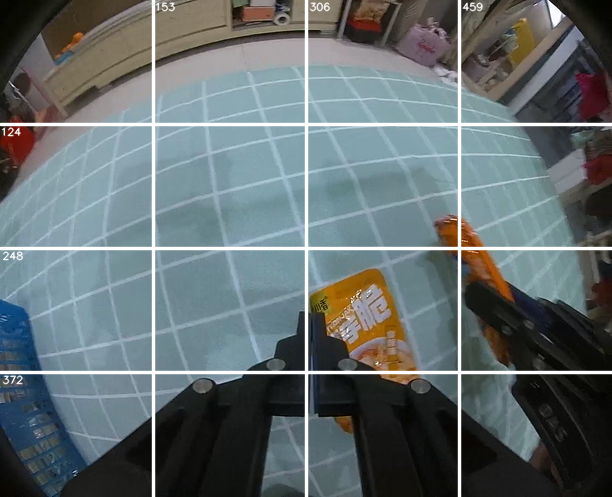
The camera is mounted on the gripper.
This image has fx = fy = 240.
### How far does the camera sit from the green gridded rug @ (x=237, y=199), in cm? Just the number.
15.4

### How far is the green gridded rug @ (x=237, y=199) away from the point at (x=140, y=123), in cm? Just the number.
15.0

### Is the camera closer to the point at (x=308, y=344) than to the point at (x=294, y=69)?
yes

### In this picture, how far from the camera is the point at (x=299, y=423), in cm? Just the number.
12.7

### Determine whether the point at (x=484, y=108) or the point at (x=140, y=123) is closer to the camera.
point at (x=140, y=123)

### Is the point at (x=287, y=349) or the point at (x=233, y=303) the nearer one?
point at (x=287, y=349)

